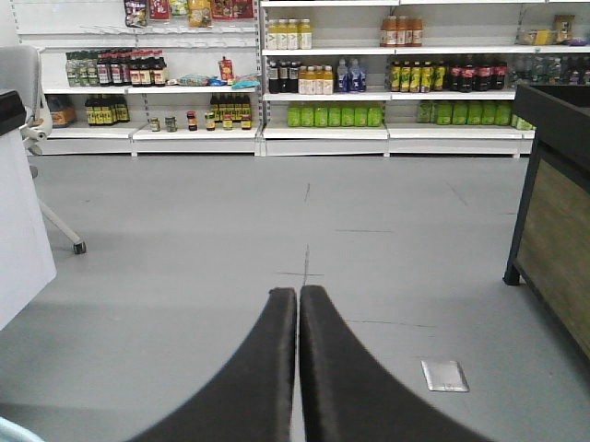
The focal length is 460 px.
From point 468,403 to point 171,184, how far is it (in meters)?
2.12

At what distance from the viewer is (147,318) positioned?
1.65 m

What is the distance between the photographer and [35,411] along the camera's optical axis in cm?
127.7

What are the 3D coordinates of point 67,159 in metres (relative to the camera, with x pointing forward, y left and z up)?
(3.349, 1.633, 0.340)

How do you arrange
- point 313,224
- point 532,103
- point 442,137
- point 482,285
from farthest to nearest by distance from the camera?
1. point 442,137
2. point 313,224
3. point 482,285
4. point 532,103

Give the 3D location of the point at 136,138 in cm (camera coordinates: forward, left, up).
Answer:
(333.5, 113.0, 49.4)

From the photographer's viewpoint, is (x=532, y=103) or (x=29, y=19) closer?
(x=532, y=103)

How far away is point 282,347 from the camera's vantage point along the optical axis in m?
0.09

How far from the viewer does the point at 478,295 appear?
1745 millimetres

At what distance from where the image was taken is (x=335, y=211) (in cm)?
246.5

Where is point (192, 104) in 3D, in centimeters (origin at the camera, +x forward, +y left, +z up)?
(357.8, 78.3, 79.8)

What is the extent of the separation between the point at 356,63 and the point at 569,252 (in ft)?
7.21

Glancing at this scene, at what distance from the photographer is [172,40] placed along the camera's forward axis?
3429 mm

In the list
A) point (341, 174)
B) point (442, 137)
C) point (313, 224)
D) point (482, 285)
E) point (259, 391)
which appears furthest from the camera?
point (442, 137)

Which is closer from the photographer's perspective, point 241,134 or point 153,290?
point 153,290

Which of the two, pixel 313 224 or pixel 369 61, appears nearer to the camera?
pixel 313 224

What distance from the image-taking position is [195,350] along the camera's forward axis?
58.56 inches

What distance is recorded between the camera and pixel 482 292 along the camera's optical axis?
175.7 centimetres

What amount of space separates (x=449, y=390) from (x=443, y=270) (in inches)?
26.20

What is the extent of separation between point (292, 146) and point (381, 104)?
0.74 meters

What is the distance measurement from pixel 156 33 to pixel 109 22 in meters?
0.36

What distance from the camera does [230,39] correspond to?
134.31 inches

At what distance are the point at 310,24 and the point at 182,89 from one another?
1000 millimetres
